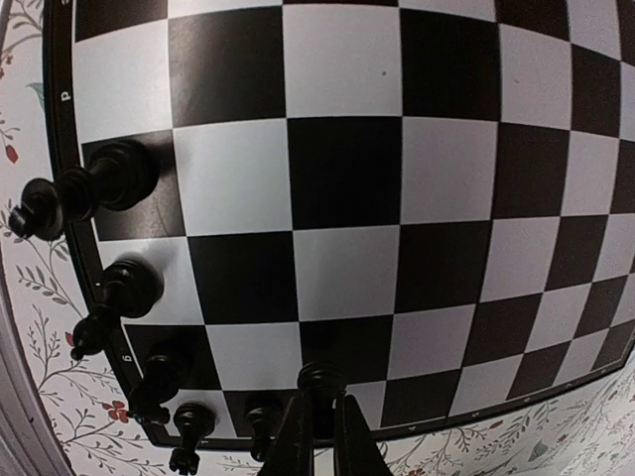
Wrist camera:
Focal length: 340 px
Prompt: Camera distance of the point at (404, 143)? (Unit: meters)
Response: ~0.090 m

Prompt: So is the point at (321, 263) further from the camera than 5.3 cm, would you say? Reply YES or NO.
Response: YES

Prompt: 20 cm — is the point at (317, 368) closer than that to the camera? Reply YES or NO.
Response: YES

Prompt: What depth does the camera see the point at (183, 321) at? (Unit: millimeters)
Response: ~104 mm

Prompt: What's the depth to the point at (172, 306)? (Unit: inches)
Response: ~4.0 in

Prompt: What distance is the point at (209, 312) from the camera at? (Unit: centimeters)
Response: ~10.4 cm

